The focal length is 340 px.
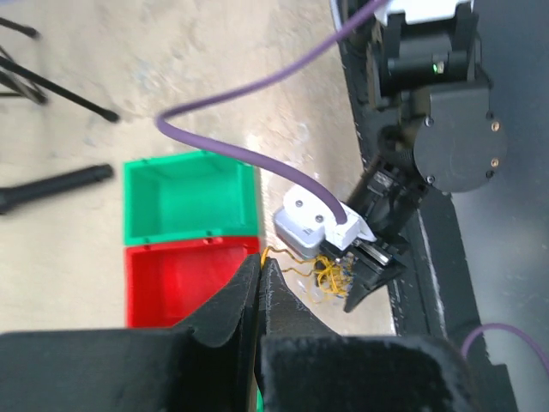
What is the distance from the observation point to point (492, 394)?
0.427 m

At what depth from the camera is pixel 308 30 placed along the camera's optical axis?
0.549 metres

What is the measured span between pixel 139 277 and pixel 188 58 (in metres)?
0.374

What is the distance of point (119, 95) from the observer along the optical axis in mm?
583

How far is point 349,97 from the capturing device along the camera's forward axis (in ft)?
1.708

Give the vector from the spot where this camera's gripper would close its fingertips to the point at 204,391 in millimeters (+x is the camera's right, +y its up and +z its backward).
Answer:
(-3, -2, 101)

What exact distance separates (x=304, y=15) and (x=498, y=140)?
1.514 ft

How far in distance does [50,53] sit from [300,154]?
516 mm

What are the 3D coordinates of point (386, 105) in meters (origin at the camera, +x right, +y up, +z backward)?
(0.089, 0.087, -0.279)

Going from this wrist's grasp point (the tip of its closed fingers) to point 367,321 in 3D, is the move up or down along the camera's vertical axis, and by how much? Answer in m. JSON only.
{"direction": "down", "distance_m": 0.134}

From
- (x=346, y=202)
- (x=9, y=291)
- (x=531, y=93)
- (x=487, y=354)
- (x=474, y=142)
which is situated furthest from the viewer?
(x=9, y=291)

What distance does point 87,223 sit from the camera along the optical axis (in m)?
0.555

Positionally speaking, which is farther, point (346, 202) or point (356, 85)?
point (356, 85)

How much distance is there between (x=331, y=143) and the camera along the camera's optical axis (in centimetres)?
51.5

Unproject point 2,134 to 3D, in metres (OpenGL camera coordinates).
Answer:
(-0.511, 0.137, -0.607)

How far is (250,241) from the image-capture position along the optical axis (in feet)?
1.530

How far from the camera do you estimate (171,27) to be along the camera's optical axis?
58.9 centimetres

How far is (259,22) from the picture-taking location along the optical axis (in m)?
0.565

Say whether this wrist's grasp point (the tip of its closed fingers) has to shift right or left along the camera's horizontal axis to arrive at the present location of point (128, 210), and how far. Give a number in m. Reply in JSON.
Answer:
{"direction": "left", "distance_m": 0.202}

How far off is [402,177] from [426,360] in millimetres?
262

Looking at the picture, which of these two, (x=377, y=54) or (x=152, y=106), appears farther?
(x=152, y=106)

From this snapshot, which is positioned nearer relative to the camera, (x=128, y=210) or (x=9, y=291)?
(x=128, y=210)

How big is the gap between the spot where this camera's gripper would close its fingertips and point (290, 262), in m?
0.354

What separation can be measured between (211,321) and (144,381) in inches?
1.94

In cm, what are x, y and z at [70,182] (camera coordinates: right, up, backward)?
(-34.0, 4.3, -53.9)

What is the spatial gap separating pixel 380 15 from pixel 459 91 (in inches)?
3.78

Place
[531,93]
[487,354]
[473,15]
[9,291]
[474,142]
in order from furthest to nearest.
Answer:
[9,291], [531,93], [487,354], [473,15], [474,142]
